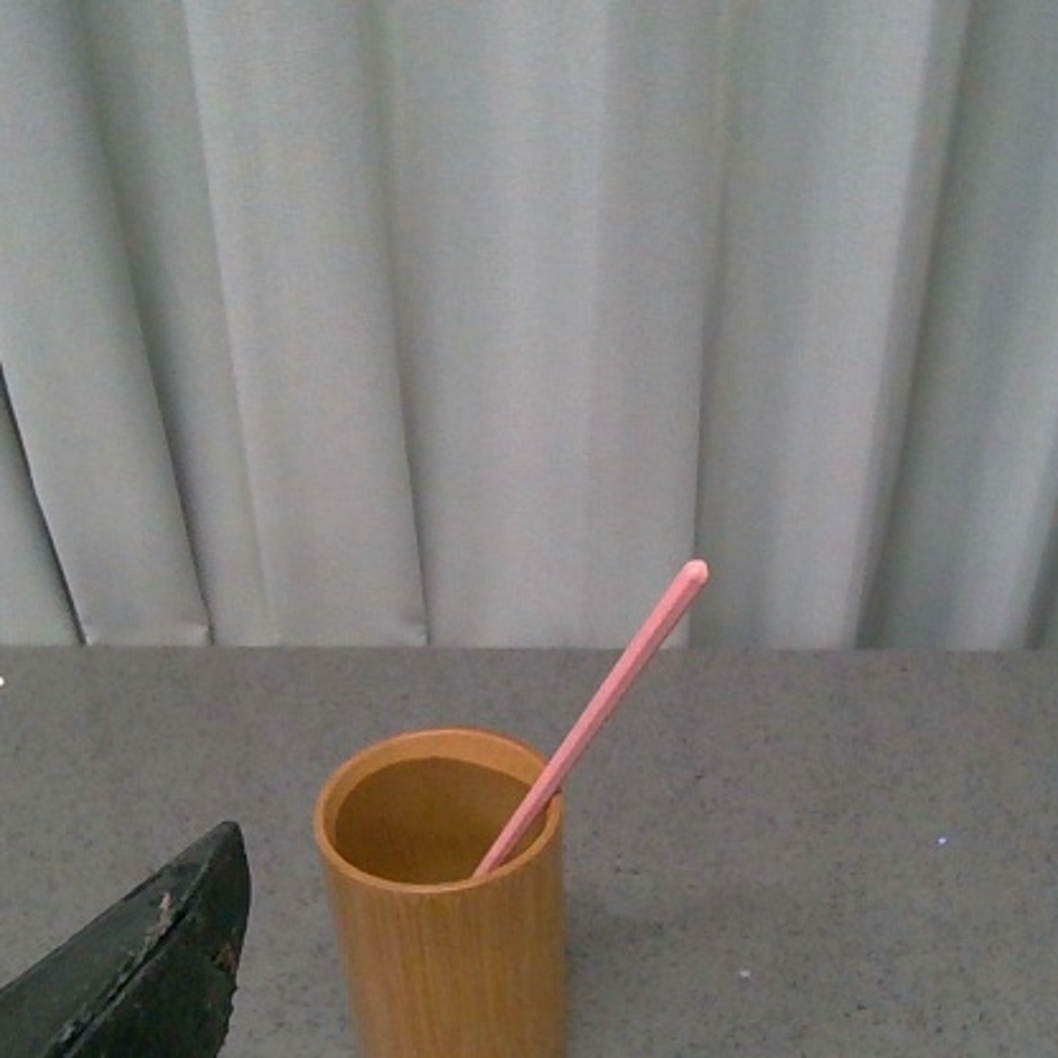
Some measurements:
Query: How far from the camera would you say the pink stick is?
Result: It's 29.4 cm away.
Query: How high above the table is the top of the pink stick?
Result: It reaches 20.9 cm.
